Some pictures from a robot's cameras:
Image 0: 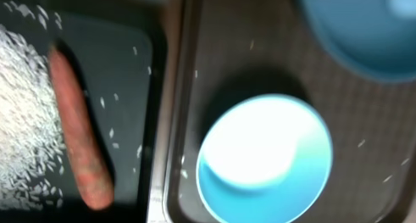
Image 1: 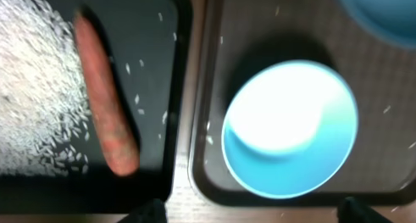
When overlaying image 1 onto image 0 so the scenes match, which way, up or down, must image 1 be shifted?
down

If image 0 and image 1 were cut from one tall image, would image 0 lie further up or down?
up

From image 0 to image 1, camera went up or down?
down

